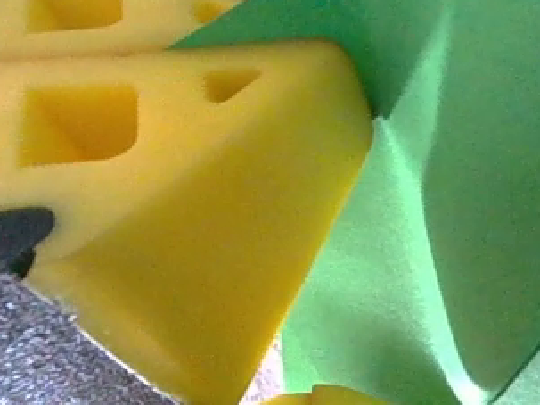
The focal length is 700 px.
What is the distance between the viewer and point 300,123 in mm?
70

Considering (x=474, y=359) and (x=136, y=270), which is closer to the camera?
(x=136, y=270)

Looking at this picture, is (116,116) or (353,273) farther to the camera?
(353,273)

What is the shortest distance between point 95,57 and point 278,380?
7.9 cm

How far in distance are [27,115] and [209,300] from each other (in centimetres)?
2.4

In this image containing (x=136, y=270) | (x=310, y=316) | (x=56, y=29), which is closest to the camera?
(x=136, y=270)

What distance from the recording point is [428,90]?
2.80 inches

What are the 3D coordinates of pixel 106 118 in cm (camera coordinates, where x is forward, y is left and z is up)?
(7.0, 1.6, 0.8)

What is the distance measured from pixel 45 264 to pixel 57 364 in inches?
0.53

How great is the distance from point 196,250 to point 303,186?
16 millimetres

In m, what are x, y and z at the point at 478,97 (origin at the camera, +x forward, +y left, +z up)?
(0.066, -0.020, 0.010)

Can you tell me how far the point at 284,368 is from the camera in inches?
4.94

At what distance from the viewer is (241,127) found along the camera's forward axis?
0.064 metres

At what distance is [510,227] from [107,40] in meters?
0.045

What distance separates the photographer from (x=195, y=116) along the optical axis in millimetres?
64

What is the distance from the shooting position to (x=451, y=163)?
73mm

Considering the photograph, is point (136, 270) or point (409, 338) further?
point (409, 338)

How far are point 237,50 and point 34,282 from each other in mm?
31

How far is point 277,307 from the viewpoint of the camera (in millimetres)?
76

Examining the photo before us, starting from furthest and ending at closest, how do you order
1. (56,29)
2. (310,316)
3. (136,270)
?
(310,316) > (56,29) > (136,270)

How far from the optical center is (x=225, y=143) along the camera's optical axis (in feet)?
0.206

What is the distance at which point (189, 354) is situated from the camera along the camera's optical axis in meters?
0.067

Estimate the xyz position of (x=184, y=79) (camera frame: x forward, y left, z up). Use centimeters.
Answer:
(6.8, 0.8, 1.2)
